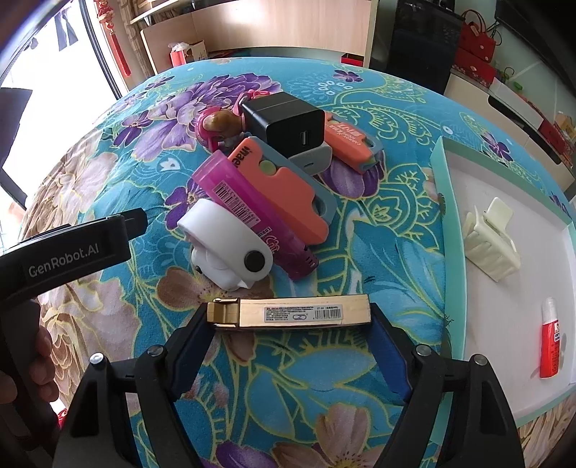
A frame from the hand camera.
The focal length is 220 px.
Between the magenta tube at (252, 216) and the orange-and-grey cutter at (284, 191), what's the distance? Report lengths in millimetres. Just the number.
25
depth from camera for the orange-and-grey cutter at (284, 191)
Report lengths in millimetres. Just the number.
114
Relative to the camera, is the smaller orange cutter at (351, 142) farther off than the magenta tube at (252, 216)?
yes
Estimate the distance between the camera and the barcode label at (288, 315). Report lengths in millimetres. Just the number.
100
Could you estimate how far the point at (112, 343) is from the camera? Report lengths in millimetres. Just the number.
107
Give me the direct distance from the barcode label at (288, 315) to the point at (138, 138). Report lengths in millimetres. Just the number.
275
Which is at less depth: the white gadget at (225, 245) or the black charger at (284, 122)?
white gadget
